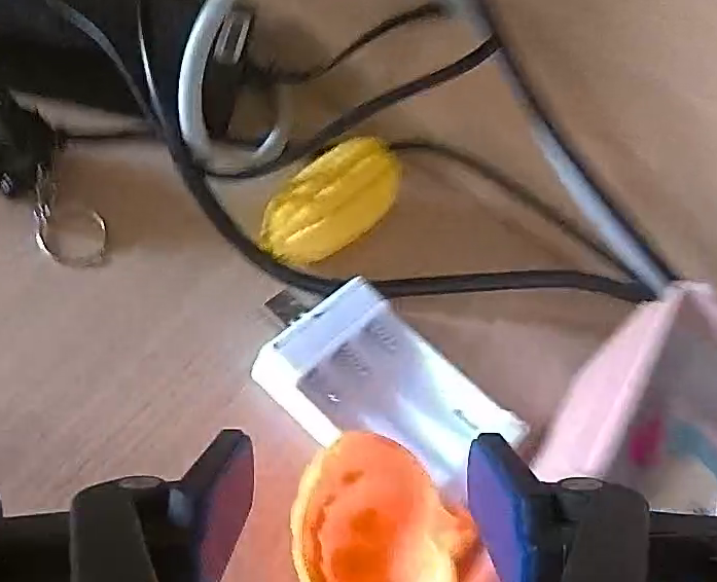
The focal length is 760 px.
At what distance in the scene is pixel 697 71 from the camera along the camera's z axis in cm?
23.3

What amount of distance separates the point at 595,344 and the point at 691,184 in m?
0.07

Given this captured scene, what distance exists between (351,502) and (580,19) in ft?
0.58

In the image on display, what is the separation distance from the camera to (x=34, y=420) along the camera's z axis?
8.14 inches

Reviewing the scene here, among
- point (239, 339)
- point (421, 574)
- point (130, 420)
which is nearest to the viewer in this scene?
point (421, 574)

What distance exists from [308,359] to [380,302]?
35 mm

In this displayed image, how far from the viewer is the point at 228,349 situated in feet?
0.79

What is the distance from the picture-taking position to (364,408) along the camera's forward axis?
0.23 meters

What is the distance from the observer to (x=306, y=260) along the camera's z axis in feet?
0.86

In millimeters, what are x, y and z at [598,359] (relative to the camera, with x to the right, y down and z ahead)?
(85, 25, 258)

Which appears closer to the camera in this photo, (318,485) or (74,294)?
(318,485)

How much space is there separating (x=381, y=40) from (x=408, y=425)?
153 millimetres

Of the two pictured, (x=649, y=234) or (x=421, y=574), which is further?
(x=649, y=234)

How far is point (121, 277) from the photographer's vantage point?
24.5cm

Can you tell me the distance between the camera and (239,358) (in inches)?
9.49

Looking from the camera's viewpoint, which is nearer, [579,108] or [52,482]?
[52,482]

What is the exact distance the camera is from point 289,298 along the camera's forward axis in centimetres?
26.0

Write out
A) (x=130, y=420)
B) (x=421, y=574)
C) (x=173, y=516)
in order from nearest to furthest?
(x=173, y=516) < (x=421, y=574) < (x=130, y=420)

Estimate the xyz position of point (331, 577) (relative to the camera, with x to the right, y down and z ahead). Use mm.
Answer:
(-7, 76, 189)

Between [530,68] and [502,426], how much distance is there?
13.0 cm

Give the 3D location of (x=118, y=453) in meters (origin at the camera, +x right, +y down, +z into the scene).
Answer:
(-0.070, 0.048, 0.210)

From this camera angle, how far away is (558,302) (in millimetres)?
293

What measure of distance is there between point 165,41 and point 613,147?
0.17 metres
